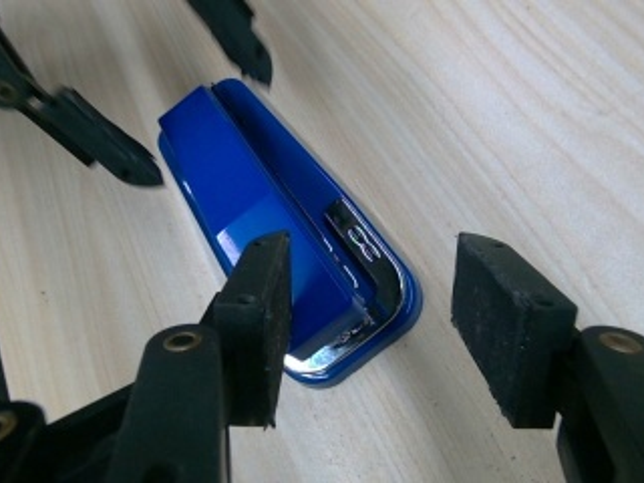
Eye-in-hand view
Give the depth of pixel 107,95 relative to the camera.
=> Around 22.7 cm.
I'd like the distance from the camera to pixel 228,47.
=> Around 14.0 cm.
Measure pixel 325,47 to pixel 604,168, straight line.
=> Around 12.6 cm.
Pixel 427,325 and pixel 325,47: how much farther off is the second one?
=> Around 4.4 cm.
